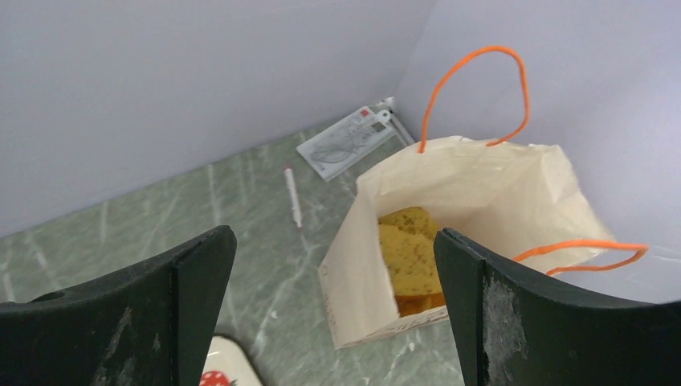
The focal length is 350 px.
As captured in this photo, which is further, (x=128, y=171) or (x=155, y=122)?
(x=128, y=171)

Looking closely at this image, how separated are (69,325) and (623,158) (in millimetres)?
507

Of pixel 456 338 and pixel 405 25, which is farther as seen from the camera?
pixel 405 25

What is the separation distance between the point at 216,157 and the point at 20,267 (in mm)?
276

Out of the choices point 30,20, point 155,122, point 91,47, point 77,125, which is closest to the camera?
point 30,20

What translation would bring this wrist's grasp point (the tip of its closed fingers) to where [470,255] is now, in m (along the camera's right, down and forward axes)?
(0.044, 0.001, -0.043)

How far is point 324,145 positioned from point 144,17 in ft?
1.086

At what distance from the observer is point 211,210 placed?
51.3 centimetres

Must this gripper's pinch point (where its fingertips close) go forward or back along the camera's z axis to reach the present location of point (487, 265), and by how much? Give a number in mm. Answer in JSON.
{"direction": "back", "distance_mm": 54}

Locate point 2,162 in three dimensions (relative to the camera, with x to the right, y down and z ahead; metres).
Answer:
(-0.364, -0.030, 0.365)

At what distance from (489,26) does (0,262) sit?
0.698m

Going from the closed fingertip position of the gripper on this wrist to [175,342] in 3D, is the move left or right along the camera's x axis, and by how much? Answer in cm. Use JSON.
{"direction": "left", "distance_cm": 4.4}

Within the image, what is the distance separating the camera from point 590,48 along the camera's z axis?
0.385 meters

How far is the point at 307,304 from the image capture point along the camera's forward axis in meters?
0.480

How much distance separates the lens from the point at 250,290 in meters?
0.472

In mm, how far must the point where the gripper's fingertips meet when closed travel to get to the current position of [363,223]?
145

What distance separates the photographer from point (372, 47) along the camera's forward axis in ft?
1.769

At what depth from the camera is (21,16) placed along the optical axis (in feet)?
0.898

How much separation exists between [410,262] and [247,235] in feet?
0.841

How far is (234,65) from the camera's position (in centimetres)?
42.7

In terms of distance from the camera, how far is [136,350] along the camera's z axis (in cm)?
8.2

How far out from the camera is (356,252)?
0.313m

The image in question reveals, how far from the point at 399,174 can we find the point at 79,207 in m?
0.444

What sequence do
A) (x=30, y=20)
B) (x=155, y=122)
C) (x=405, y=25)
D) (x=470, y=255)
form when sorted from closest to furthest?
1. (x=470, y=255)
2. (x=30, y=20)
3. (x=155, y=122)
4. (x=405, y=25)

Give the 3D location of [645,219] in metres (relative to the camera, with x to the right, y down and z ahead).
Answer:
(0.352, 0.033, 0.406)

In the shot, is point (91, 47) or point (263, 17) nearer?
point (91, 47)

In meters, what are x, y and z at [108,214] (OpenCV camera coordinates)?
(-0.330, 0.032, 0.479)
